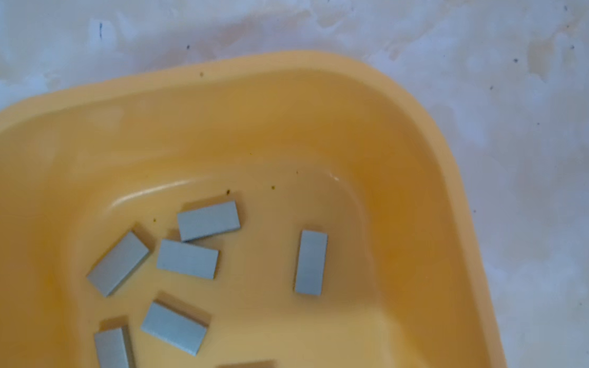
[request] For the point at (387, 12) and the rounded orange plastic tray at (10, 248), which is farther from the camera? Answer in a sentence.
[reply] Comparing how far the point at (387, 12) and the rounded orange plastic tray at (10, 248) are from the camera, the farther is the point at (387, 12).
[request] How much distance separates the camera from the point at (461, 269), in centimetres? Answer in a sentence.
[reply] Looking through the camera, the point at (461, 269) is about 11.0 cm away.
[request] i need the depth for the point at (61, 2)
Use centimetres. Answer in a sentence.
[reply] The point at (61, 2) sits 18.3 cm from the camera.
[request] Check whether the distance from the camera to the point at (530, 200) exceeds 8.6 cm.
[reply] Yes.
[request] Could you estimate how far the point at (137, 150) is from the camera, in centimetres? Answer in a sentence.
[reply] The distance from the camera to the point at (137, 150) is 13.5 cm.
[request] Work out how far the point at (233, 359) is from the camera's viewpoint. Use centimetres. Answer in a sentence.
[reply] Measured from the camera, the point at (233, 359) is 15.2 cm away.
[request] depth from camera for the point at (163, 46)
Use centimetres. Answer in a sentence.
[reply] The depth of the point at (163, 46) is 18.2 cm.
